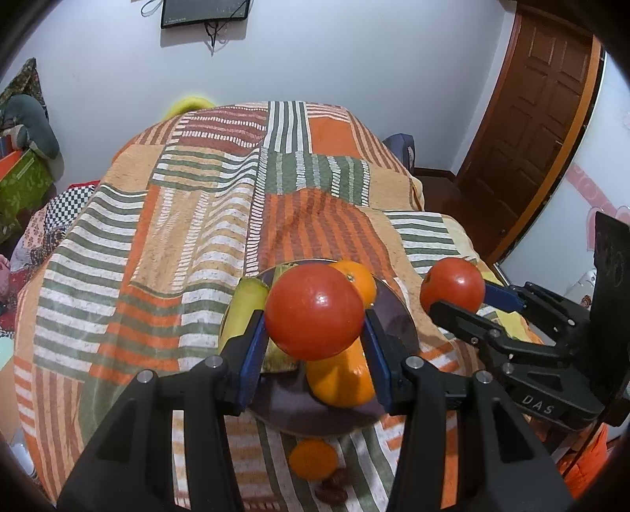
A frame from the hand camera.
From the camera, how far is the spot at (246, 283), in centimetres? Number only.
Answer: 22.0
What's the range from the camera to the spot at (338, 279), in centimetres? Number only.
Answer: 10.4
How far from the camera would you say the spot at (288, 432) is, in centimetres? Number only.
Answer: 15.4
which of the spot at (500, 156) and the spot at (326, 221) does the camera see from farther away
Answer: spot at (500, 156)
